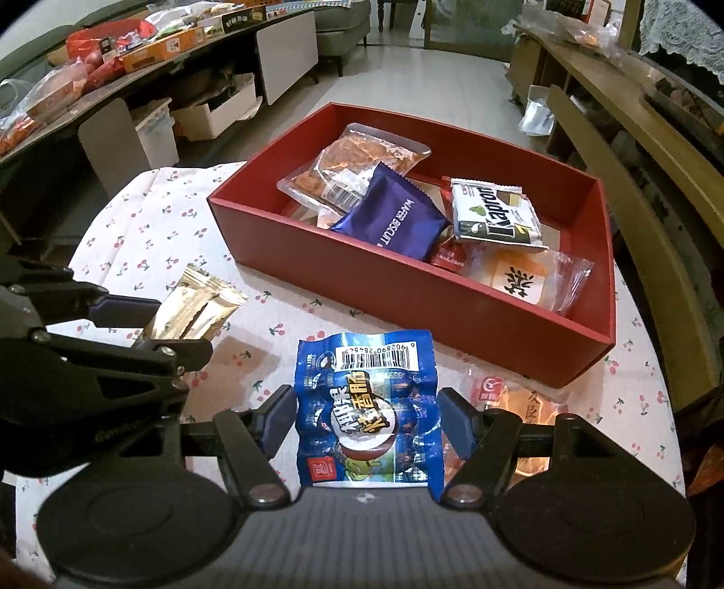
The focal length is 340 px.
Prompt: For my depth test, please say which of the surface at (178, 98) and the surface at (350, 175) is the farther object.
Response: The surface at (178, 98)

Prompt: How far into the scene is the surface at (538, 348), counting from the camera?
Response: 0.184 m

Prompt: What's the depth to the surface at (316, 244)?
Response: 0.203 m

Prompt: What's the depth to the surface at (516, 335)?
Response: 0.185 m

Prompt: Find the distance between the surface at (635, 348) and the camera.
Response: 0.224 m

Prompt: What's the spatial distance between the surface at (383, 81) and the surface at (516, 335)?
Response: 1.570 m

